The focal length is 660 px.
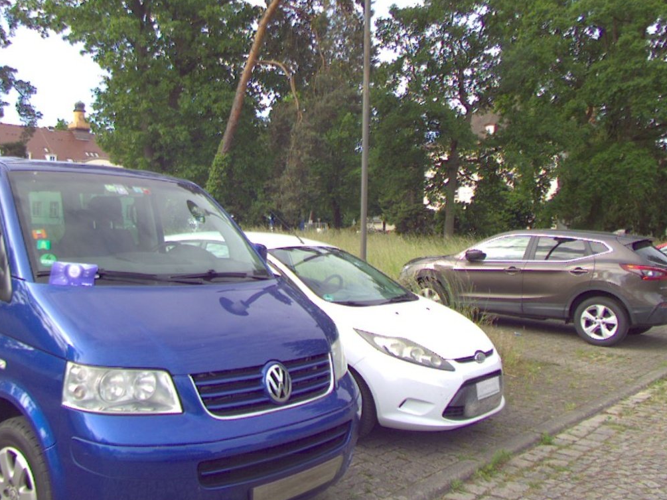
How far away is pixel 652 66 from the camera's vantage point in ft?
153

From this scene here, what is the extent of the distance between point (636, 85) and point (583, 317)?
38564 mm

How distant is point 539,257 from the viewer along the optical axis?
10.9 metres

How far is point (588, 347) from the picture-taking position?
32.3 feet

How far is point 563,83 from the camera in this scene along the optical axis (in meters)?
51.2

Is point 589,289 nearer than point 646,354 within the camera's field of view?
No

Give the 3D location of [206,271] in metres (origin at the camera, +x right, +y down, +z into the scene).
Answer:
(-0.69, 0.11, 3.49)

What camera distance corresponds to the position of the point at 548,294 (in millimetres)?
10829

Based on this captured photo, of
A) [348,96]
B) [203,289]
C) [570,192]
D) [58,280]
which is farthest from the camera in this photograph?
[570,192]

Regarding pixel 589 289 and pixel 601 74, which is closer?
pixel 589 289

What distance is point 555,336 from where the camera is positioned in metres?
10.7

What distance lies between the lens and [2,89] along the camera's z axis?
43809mm

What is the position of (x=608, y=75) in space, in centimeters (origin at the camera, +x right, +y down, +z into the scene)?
(1725, -1085, 4589)

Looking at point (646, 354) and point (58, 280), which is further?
point (646, 354)

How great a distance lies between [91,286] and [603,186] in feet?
154

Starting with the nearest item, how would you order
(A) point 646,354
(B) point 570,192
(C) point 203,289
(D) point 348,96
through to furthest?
1. (C) point 203,289
2. (A) point 646,354
3. (D) point 348,96
4. (B) point 570,192

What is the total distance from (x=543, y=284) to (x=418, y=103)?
2859 cm

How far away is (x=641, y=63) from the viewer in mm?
44256

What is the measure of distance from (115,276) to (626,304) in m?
8.60

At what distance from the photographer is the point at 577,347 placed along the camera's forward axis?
9920 millimetres

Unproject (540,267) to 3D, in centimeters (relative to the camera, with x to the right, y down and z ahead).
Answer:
(302, 25, 1064)

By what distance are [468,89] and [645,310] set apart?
37326mm

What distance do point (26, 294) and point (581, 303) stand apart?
9124 millimetres
